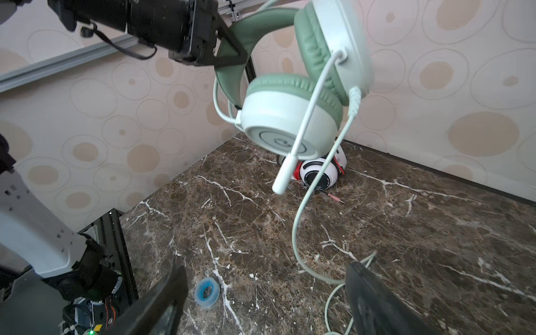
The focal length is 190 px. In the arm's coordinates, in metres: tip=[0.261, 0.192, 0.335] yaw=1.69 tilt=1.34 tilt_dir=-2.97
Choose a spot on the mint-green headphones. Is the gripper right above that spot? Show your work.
Mint-green headphones: at (289, 116)
Going straight down, the gripper lands: below the image
Gap right in the image ≈ 0.026 m
Gap up in the image ≈ 0.105 m
Image right, in the arm's axes = (cos(yaw), sin(yaw)) = (cos(1.69), sin(1.69)) = (-0.119, 0.993)
Image up, in the arm's axes = (-sin(yaw), cos(yaw)) = (-0.993, -0.119)
Move = gap right × image right + gap up × image up = 0.026 × (-0.119, 0.993) + 0.105 × (-0.993, -0.119) = (-0.107, 0.013) m
Target = tip + move = (0.261, 0.192) + (-0.107, 0.013) = (0.154, 0.205) m
Distance to move = √((-0.107)² + 0.013²) = 0.108 m
Lined up (within 0.02 m)? 0.108 ≥ 0.02, so no
